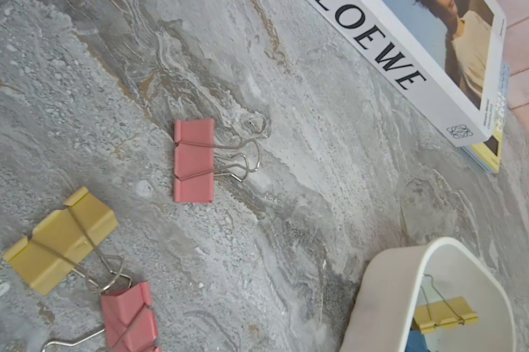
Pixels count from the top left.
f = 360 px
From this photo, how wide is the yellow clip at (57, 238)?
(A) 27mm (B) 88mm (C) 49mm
(A) 27mm
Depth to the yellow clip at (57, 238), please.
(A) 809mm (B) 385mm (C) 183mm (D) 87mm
(C) 183mm
